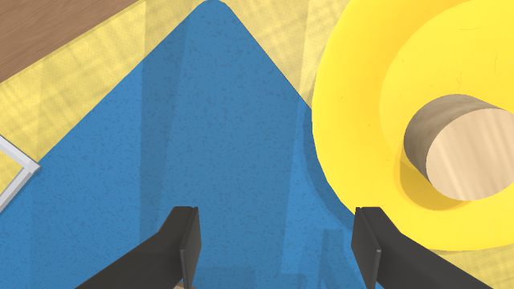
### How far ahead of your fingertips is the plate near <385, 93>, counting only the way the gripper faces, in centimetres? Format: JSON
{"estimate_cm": 4.2}

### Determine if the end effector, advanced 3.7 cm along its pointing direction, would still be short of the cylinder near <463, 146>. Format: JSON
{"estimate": false}

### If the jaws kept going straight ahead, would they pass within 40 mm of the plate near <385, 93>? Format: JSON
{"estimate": false}

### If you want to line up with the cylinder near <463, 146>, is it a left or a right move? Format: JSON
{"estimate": "right"}

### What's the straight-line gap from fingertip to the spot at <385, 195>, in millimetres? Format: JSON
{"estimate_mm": 66}

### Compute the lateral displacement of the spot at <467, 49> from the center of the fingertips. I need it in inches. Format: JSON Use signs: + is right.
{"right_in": 3.4}

